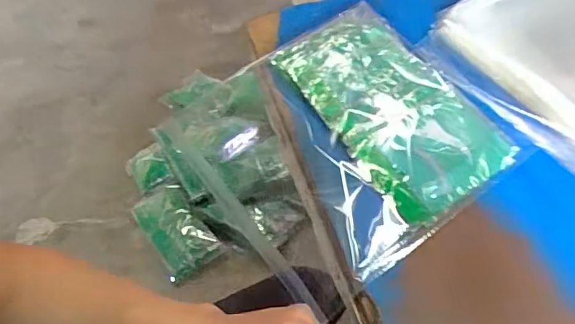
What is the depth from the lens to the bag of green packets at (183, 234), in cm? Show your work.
Opposite edges: (150, 192), (201, 267)
Physical size parallel to the image plane ~ 24.6 cm
Size in pixels = sqrt((201 - 150)**2 + (267 - 192)**2) = 91 px
Focal length ~ 480 px
Distance from the camera = focal length * physical size / size in pixels = 480 * 24.6 / 91 = 129.8 cm
